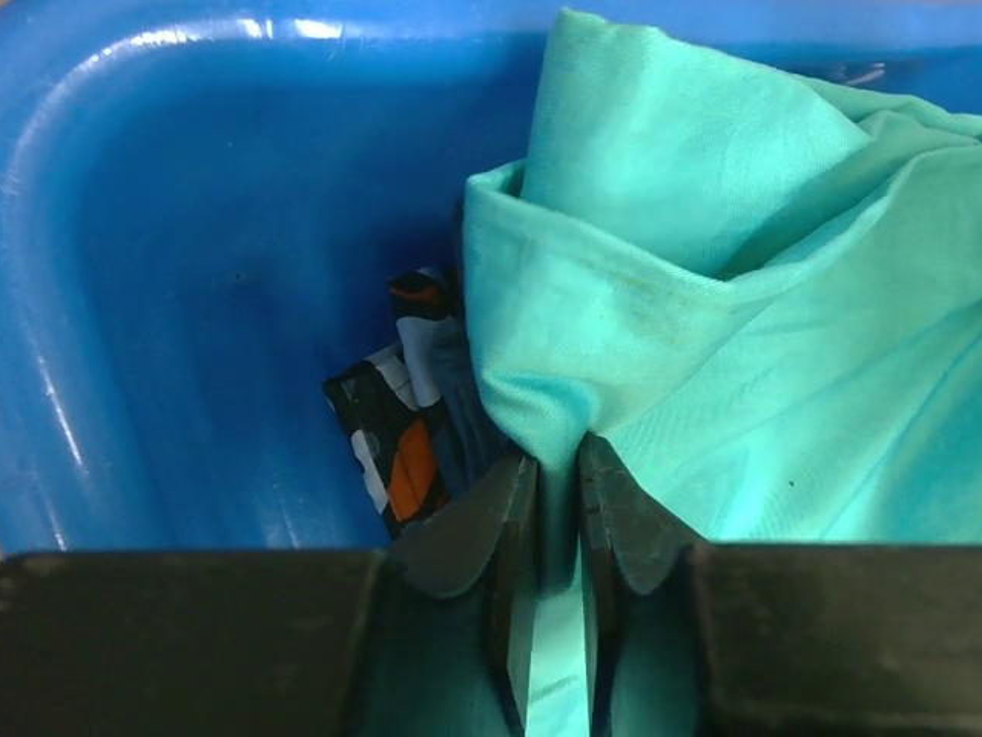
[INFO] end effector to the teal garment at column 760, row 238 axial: 0.039 m.
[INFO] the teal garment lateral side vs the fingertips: Right.
